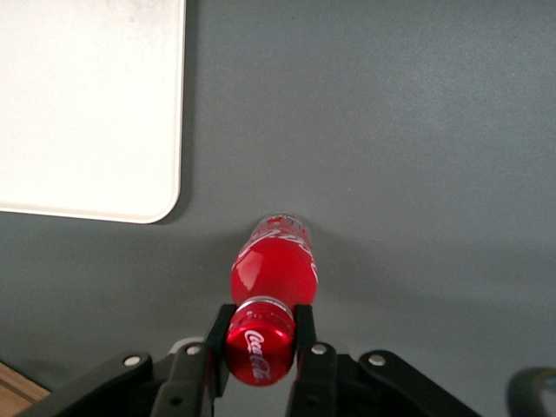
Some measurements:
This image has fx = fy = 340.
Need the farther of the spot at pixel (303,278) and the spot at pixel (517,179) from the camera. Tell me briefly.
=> The spot at pixel (517,179) lies farther out.
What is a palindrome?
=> A palindrome is a word or phrase that reads the same forwards and backwards.
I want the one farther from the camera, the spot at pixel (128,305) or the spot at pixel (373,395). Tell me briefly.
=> The spot at pixel (128,305), it's more distant.
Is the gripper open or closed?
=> Closed around an object
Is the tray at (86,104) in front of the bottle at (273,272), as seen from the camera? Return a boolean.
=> false
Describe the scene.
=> A black gripper holds a red Coca-Cola bottle over a plain grey surface. A flat white object with a rounded corner lies at the upper left, and a bit of wood shows at the lower left corner.
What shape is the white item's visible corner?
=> Its visible corner is rounded.
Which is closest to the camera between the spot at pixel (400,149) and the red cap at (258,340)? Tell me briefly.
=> The red cap at (258,340) is closer.
